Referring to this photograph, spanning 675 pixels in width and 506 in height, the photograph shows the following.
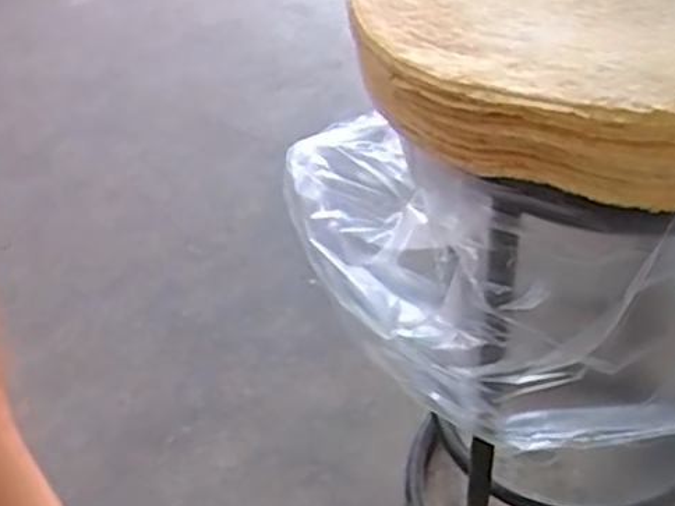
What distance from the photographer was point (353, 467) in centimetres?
106.1

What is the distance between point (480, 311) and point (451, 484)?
1.635 feet

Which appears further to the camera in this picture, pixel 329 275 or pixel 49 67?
pixel 49 67

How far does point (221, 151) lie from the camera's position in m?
1.549

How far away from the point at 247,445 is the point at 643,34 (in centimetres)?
79.1

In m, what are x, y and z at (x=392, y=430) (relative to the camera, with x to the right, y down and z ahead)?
(0.073, 0.235, 1.081)

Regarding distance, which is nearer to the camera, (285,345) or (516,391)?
(516,391)

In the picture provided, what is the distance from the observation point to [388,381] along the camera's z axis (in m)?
1.144

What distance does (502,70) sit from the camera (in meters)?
0.474

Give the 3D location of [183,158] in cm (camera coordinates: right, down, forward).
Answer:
(-29.0, -18.0, 156.8)

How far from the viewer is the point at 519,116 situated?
1.488ft

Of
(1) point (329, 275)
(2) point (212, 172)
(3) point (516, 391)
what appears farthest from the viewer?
(2) point (212, 172)

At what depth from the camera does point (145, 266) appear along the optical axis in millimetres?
1431

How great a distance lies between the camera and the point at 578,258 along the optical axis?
0.524 m

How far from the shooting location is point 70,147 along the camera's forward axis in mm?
1724

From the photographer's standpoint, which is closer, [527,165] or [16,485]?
[16,485]

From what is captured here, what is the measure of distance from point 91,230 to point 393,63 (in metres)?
1.121

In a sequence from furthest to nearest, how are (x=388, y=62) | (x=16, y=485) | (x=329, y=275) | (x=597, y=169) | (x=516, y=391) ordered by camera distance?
1. (x=329, y=275)
2. (x=516, y=391)
3. (x=388, y=62)
4. (x=597, y=169)
5. (x=16, y=485)

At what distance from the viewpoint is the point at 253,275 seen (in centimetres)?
132.0

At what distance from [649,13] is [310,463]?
74.0cm

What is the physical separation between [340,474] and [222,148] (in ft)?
2.386

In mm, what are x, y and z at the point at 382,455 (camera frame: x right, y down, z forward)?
(59, 263, 1062)

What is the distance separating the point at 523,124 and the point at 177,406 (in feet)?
2.711
